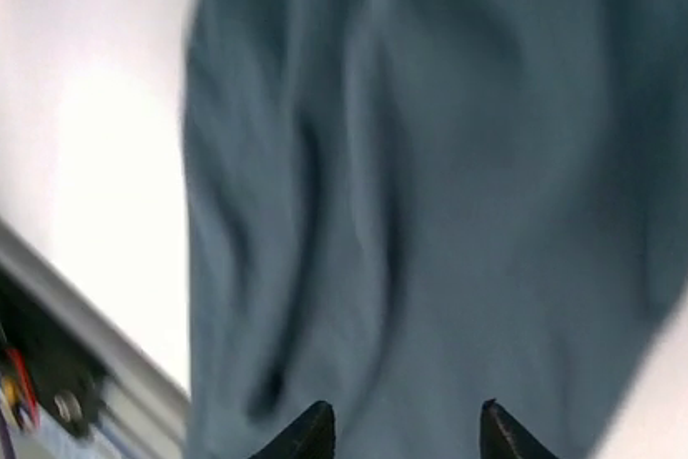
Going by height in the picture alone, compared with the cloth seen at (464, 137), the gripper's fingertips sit lower.
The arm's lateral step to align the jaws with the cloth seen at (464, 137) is 0.018 m to the right.
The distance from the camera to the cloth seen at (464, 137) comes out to 0.204 m.
